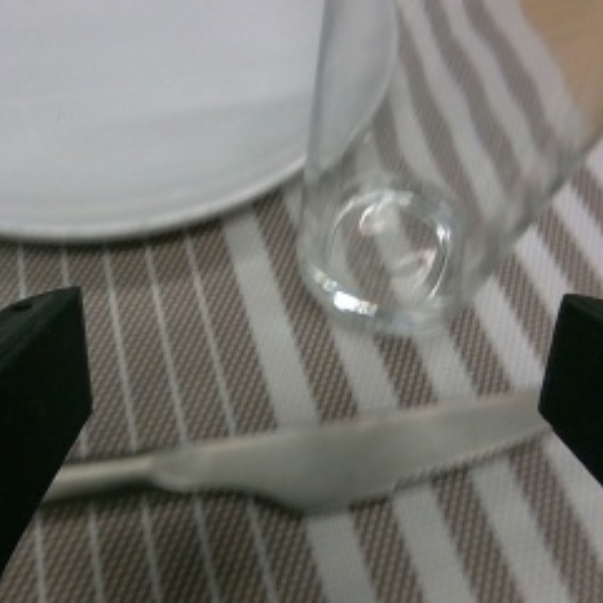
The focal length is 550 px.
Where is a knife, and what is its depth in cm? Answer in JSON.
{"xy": [315, 468], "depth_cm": 13.6}
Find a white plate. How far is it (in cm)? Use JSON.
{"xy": [48, 119], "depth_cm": 19.1}
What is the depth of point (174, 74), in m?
0.205
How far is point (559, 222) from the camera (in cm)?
18.5
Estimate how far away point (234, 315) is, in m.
0.162
